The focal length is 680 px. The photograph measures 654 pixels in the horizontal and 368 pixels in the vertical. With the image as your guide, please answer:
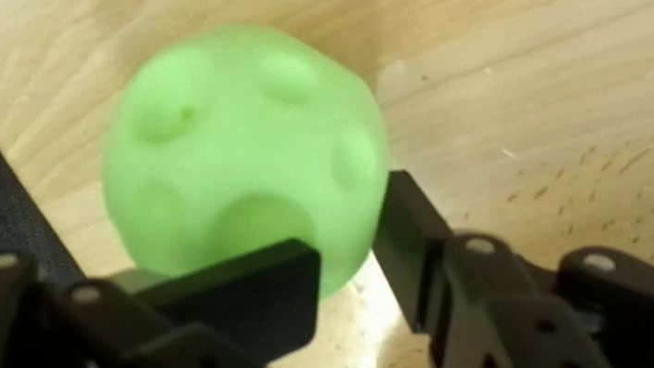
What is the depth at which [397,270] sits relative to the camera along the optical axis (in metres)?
0.161

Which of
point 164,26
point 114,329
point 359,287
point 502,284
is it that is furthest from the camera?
point 359,287

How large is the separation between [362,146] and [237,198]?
29 millimetres

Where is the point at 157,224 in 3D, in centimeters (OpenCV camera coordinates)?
(-3.5, 0.8, 13.7)

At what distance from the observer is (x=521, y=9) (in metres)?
0.170

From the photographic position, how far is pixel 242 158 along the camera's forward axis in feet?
0.443

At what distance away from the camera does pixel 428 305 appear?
0.145 m

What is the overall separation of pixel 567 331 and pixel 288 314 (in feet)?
0.128

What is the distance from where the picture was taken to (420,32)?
0.172 m

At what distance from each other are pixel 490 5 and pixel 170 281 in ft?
0.334

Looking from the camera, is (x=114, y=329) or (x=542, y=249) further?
(x=542, y=249)

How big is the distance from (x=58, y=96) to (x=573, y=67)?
0.130 m

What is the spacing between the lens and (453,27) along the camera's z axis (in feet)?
0.563

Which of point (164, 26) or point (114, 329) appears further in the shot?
point (164, 26)

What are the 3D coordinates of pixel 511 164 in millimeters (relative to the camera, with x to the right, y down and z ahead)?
(47, -5, 187)

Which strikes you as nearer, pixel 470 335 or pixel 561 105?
pixel 470 335

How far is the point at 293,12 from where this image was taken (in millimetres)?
169

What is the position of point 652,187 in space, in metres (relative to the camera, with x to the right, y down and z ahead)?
(0.083, 0.001, 0.191)

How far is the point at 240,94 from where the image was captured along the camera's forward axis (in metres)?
0.139

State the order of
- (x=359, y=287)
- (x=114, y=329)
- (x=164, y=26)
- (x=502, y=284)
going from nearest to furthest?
(x=114, y=329) → (x=502, y=284) → (x=164, y=26) → (x=359, y=287)

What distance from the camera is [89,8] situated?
0.543 ft

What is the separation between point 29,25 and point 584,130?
0.470 feet

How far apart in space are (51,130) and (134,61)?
31 millimetres
